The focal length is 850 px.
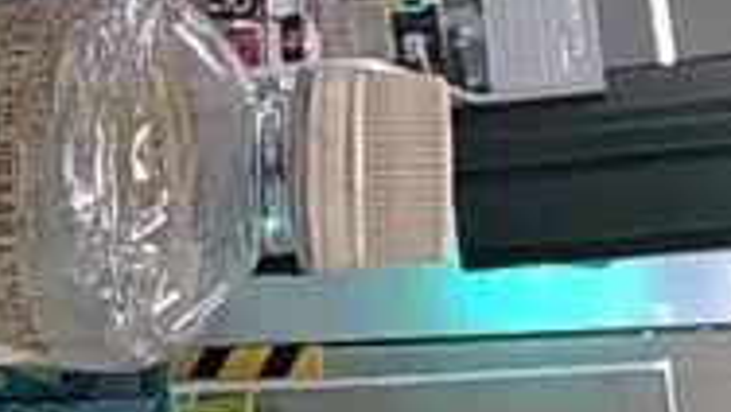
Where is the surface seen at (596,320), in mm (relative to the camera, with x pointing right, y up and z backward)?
(562, -279, -2145)

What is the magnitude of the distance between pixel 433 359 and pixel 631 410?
47.2cm

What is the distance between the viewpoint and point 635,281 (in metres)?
2.163

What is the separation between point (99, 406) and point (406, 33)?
782.1 cm

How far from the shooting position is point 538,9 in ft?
5.083

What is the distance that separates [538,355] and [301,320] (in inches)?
23.73

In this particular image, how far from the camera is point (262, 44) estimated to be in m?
1.619

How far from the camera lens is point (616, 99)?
1492 mm

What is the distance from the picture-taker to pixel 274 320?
2.246m

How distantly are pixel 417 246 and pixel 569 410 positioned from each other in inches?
80.23

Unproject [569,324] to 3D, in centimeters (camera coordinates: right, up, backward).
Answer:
(49.5, -28.9, -214.3)

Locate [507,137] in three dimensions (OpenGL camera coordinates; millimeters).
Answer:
(235, 116, -1444)

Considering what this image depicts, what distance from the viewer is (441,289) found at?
218.8 cm

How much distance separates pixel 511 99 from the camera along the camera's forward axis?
1.530m

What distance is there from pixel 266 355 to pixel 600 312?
2.784ft

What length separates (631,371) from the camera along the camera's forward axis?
6.364ft

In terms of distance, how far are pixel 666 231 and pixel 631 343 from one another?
0.660 metres

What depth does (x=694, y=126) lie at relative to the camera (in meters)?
1.386
